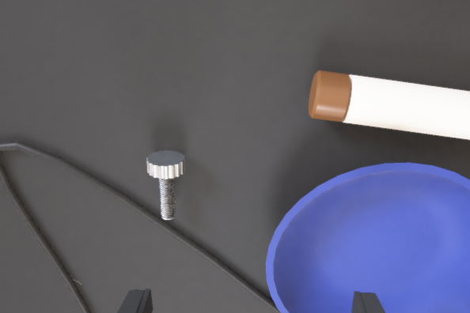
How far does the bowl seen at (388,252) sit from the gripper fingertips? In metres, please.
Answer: around 0.072 metres
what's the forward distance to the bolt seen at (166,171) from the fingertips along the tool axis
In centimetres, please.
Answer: around 3.3 centimetres
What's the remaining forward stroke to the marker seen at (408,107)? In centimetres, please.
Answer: around 2.8 centimetres
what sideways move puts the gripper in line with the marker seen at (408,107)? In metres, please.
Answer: right 0.052 metres
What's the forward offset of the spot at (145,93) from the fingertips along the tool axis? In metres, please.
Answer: around 0.047 metres
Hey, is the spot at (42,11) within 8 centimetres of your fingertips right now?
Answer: no
